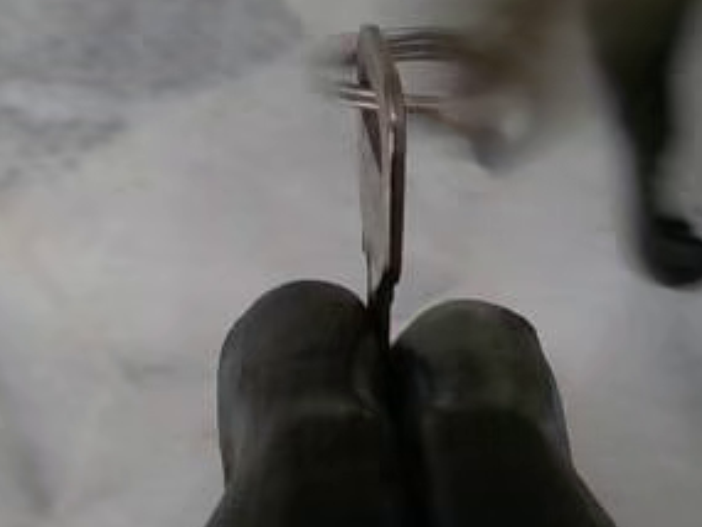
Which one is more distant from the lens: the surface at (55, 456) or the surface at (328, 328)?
Of the surface at (55, 456) and the surface at (328, 328), the more distant from the viewpoint is the surface at (55, 456).
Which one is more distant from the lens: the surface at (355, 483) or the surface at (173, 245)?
Of the surface at (355, 483) and the surface at (173, 245), the more distant from the viewpoint is the surface at (173, 245).
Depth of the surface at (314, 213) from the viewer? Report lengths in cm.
The camera sees the surface at (314, 213) at a depth of 63.7cm.
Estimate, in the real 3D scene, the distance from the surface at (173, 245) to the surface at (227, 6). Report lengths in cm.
Measured point to point, the surface at (173, 245) and the surface at (227, 6) are 15.7cm apart.
